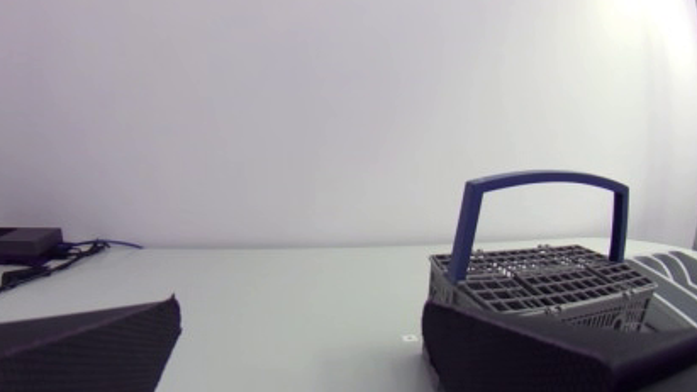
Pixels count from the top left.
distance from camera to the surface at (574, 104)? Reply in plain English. Its depth is about 33.5 inches.
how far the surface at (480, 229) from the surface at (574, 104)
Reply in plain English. It's about 16.4 inches.
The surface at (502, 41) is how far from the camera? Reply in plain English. It's roughly 31.3 inches from the lens.
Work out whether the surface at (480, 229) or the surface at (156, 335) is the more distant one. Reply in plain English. The surface at (480, 229) is more distant.
